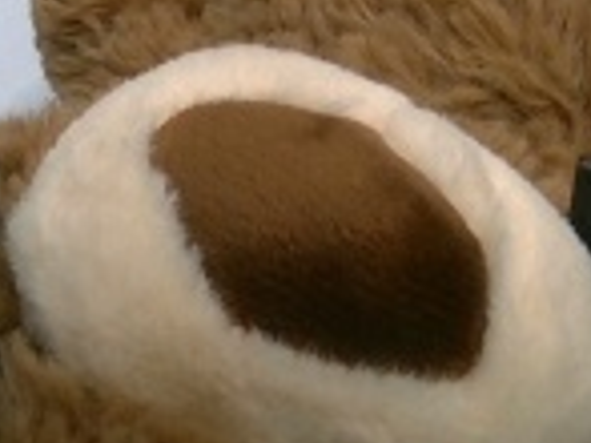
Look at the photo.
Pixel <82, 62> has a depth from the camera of 17.0 cm.
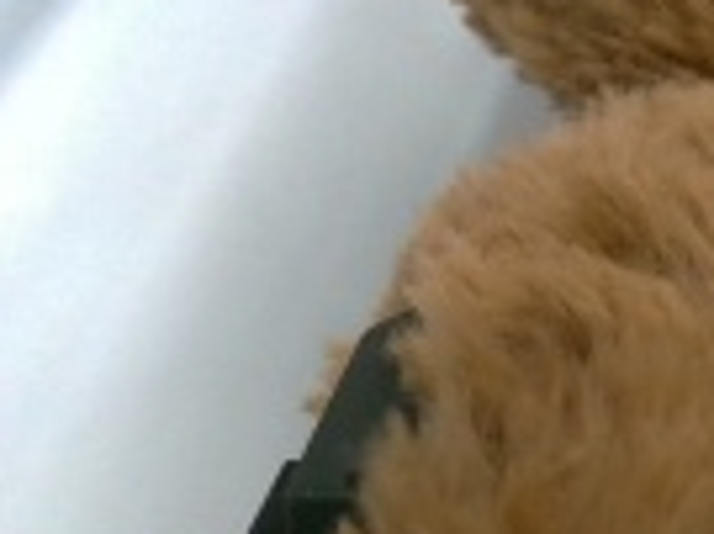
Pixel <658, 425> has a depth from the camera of 7.3 cm.
